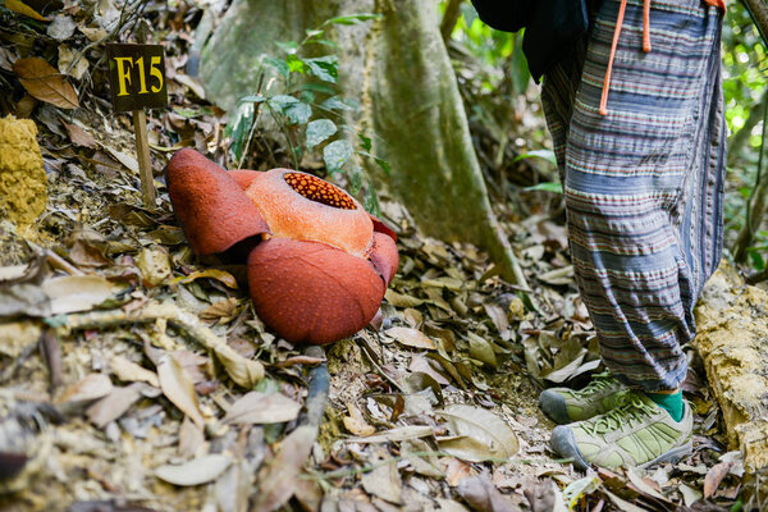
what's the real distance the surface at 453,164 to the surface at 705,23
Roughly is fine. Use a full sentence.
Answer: The vector from the surface at 453,164 to the surface at 705,23 has a length of 3 ft.
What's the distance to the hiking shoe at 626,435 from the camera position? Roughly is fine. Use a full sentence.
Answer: The z-distance from the camera to the hiking shoe at 626,435 is 5 ft.
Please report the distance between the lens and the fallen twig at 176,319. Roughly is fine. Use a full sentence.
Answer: The distance from the camera to the fallen twig at 176,319 comes out to 4 ft.
